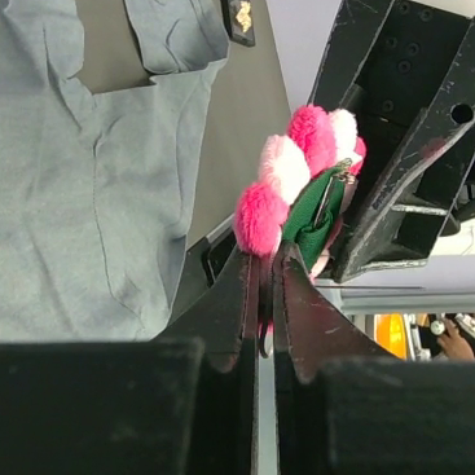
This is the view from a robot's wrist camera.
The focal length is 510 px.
How far ahead of your fingertips is the garment seen at (17, 201), counting only the way the gripper faces? Answer in a sentence.
Answer: Looking down the gripper's axis, the fingertips are behind the garment seen at (17, 201) by 117 millimeters.
what's the side-to-side gap from the fingers to the garment seen at (17, 201)
Answer in a sentence.
Answer: Measured sideways from the fingers, the position of the garment seen at (17, 201) is 159 millimeters left.
